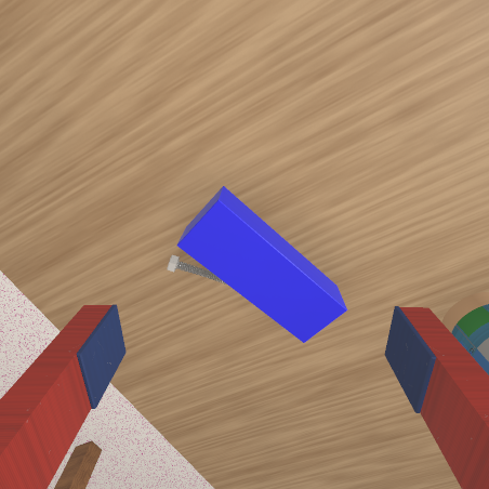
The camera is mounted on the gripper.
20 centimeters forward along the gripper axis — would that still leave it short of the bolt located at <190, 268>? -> No
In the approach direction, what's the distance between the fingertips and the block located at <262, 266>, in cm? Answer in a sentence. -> Moving straight along its axis, the tool tip reaches the level of the block located at <262, 266> after 10.8 centimeters.
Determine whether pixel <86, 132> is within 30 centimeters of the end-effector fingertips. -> Yes
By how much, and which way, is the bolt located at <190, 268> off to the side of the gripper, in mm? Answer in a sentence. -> Measured sideways from the fingers, the position of the bolt located at <190, 268> is 51 millimeters to the left.
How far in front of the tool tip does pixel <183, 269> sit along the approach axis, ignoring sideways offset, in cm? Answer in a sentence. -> The forward offset of pixel <183, 269> from the gripper's fingertips along the gripper's axis is 13.5 centimeters.
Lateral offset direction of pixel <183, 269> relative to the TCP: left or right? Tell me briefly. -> To center on pixel <183, 269>, the arm must translate left.
